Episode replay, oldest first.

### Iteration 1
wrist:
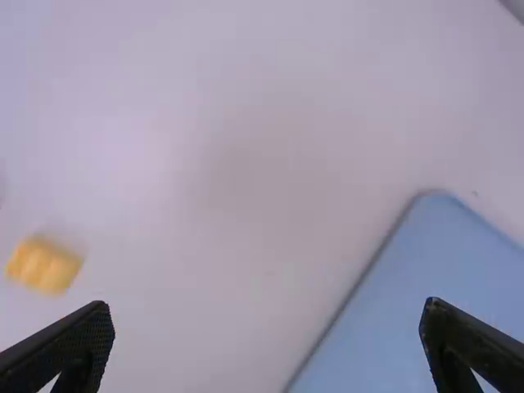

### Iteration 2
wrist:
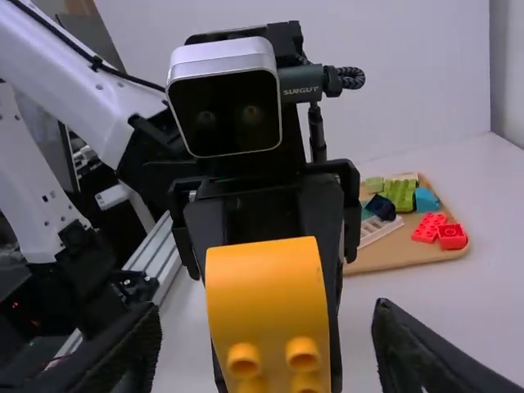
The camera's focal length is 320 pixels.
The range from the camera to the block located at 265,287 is 8.5 cm.
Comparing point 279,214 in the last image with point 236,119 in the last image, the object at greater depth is point 279,214 in the last image.
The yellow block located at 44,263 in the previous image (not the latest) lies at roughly 26.7 cm from the camera.
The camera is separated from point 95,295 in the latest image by 41.0 cm.
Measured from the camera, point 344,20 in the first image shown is 29.2 cm away.
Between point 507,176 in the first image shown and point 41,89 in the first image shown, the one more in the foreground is point 41,89 in the first image shown.
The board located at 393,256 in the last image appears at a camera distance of 47.3 cm.
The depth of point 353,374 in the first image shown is 34.9 cm.
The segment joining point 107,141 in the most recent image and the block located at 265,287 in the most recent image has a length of 21.3 cm.
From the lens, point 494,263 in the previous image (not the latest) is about 36.0 cm away.
